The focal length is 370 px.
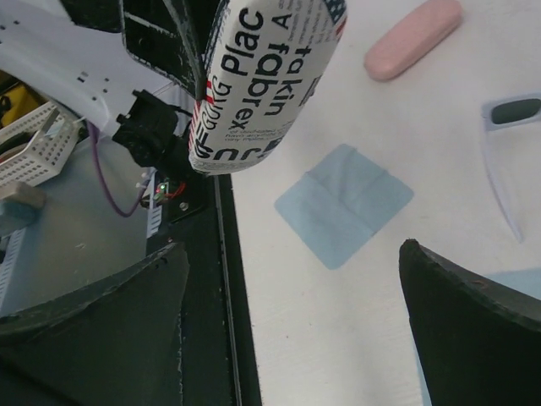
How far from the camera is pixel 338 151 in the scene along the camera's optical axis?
50.1 cm

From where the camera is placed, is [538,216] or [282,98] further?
[538,216]

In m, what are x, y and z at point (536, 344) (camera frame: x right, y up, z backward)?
(0.047, -0.025, -0.060)

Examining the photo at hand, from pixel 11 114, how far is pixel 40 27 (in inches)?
106.73

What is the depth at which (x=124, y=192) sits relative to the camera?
700mm

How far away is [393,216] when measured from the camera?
1.346 feet

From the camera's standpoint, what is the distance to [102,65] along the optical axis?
0.51 meters

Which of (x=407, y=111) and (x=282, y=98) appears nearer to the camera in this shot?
(x=282, y=98)

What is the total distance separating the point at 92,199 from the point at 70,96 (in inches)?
11.87

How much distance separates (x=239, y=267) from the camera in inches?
18.88

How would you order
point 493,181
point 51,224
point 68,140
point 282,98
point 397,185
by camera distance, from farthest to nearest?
1. point 68,140
2. point 51,224
3. point 397,185
4. point 493,181
5. point 282,98

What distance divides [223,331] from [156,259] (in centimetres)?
35.0

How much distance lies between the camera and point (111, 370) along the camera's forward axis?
0.289 ft

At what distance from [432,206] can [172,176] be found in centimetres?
40.1

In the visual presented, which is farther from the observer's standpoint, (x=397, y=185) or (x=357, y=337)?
(x=397, y=185)

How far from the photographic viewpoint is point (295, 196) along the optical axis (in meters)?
0.49

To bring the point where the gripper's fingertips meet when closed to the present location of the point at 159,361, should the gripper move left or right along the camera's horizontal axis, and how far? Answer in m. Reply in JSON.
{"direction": "left", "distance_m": 0.044}

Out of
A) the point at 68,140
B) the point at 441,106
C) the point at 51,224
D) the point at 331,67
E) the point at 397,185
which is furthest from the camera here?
the point at 68,140

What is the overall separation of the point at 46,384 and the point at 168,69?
184 millimetres

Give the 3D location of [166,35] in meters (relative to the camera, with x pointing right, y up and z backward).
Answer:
(-0.060, 0.097, -0.216)

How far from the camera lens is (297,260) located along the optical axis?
44.1cm

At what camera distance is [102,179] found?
0.69 metres

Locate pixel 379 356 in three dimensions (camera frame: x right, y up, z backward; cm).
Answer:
(10.5, -14.7, -34.0)

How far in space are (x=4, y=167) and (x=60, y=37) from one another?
470mm

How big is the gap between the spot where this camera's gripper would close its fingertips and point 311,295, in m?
0.27

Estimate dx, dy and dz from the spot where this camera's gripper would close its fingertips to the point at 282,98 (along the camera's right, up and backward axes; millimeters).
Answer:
(-3, 71, -35)

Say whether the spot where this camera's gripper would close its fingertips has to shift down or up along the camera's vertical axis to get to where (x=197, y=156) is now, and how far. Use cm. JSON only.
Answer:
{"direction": "up", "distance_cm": 4.6}
